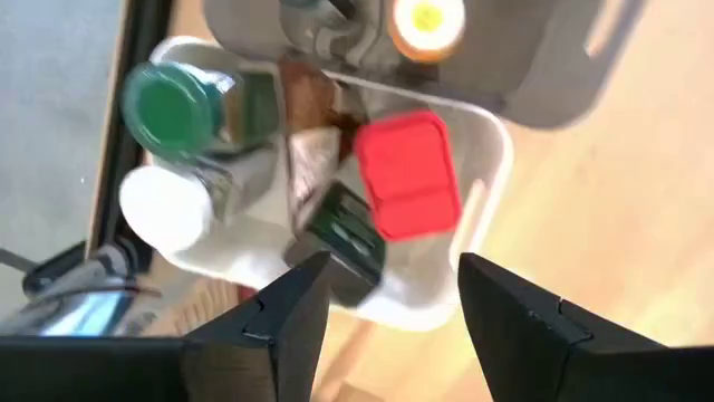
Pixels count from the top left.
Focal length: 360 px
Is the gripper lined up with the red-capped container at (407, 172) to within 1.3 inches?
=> yep
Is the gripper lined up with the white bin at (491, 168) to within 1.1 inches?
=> nope
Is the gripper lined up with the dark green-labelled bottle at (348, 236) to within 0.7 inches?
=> nope
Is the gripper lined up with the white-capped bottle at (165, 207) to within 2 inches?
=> nope
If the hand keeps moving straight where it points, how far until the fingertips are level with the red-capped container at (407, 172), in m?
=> approximately 0.084 meters
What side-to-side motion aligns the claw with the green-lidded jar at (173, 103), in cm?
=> left 9.5 centimeters
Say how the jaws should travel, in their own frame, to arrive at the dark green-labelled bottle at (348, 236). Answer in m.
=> left 0.018 meters, then down 0.040 meters, then forward 0.108 meters
